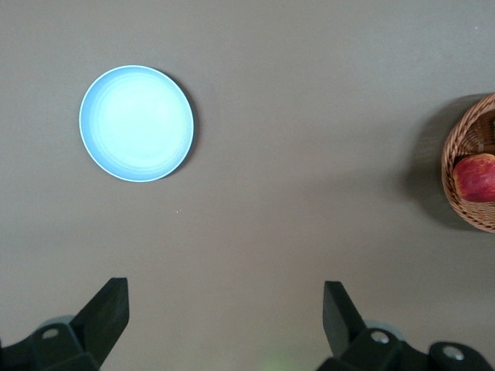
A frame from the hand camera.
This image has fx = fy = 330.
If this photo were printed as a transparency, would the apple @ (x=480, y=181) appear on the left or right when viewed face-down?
left
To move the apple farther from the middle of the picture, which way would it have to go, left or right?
right
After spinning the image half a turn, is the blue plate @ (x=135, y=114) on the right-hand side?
yes
